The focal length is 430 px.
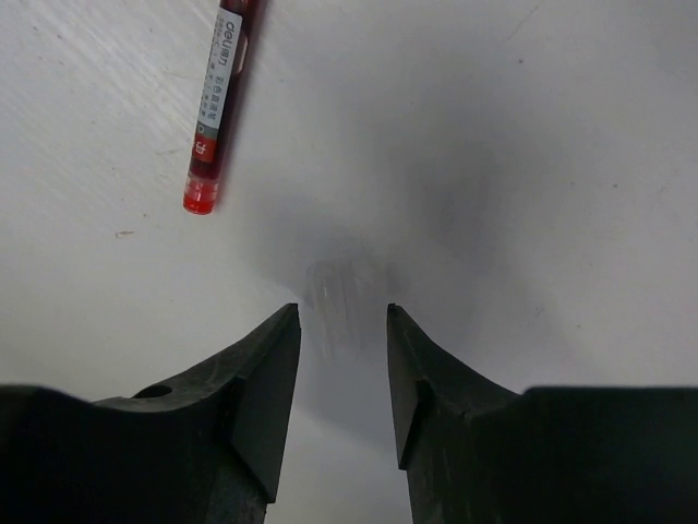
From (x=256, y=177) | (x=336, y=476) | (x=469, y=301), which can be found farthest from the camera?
(x=336, y=476)

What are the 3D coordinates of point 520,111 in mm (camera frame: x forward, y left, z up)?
(123, -47, 42)

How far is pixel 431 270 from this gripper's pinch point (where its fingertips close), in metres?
0.035

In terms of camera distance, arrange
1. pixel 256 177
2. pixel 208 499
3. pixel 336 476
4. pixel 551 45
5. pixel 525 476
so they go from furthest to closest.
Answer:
1. pixel 336 476
2. pixel 256 177
3. pixel 551 45
4. pixel 208 499
5. pixel 525 476

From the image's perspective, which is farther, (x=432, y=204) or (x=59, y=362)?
(x=59, y=362)

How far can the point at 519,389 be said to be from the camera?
178 millimetres

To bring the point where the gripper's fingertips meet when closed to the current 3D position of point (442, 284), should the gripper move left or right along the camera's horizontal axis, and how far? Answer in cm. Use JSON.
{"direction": "right", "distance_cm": 3.6}

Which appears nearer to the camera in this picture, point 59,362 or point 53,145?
point 53,145

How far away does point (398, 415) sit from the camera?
0.105 meters

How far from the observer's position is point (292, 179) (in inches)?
5.27

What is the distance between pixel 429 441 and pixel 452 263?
3.70 inches

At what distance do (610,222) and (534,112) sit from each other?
4.7cm

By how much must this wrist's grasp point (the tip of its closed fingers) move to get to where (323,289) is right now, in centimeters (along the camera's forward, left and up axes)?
(0.5, 0.7, 0.8)

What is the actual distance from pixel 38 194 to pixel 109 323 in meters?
0.054

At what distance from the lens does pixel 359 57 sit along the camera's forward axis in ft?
0.381

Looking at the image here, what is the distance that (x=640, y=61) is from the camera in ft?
0.379

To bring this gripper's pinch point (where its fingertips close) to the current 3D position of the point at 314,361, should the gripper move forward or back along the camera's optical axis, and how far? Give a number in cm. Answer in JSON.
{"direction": "forward", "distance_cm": 2.3}

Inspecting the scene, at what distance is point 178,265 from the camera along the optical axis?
0.494 ft

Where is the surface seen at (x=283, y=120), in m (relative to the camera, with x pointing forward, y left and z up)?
(0.125, 0.022, 0.040)

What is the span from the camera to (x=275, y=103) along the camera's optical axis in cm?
12.3

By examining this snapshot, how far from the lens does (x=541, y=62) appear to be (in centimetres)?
11.6

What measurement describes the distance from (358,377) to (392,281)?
49mm

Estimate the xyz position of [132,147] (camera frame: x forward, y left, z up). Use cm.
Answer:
(13.0, 6.9, 3.4)

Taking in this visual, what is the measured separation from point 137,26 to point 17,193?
2.78 inches

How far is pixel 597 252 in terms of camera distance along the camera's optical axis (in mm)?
145

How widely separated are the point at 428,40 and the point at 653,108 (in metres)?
0.068
